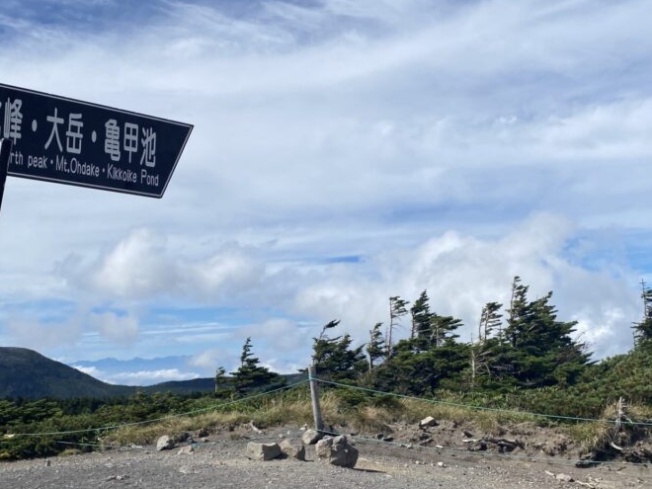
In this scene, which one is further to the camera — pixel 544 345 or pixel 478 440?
pixel 544 345

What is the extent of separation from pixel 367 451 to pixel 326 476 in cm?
272

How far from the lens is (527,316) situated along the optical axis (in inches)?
1064

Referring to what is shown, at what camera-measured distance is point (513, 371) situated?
22641mm

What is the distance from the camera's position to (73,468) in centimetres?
984

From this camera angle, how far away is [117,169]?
3.53 m

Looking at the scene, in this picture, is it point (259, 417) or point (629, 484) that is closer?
point (629, 484)

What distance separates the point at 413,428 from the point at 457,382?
7725 millimetres

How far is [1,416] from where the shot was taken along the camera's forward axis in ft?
46.7

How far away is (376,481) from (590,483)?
12.1 feet

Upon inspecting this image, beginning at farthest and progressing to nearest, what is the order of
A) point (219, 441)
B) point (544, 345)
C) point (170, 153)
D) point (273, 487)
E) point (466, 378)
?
point (544, 345), point (466, 378), point (219, 441), point (273, 487), point (170, 153)

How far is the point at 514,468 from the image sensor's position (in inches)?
442

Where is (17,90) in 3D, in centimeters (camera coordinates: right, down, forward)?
(-140, -70, 331)

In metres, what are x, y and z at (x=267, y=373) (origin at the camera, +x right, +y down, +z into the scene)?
(-1.87, 4.10, 23.33)

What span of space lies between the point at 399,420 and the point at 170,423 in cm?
417

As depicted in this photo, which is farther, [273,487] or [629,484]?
[629,484]

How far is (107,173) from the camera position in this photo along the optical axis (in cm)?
350

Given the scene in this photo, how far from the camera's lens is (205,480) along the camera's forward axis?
8486 mm

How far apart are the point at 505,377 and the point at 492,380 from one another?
6.37 feet

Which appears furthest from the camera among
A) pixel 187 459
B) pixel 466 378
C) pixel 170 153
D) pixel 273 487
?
pixel 466 378

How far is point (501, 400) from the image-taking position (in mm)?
14989

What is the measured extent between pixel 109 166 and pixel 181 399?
1459 cm

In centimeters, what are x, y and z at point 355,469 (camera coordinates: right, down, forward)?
(38, 295, 968)
